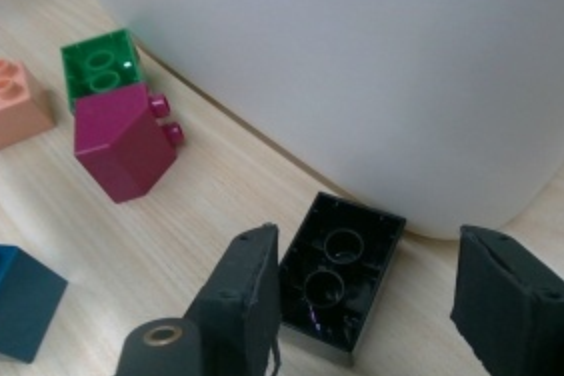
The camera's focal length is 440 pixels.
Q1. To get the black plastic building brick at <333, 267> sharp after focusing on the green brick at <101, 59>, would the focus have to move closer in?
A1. yes

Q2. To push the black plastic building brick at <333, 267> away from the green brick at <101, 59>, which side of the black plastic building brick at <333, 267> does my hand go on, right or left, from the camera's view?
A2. left

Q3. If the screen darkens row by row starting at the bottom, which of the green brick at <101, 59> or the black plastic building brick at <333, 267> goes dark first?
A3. the black plastic building brick

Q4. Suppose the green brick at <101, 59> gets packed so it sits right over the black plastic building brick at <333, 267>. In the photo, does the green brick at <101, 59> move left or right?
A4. right

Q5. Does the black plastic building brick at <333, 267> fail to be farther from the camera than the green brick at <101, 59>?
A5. yes

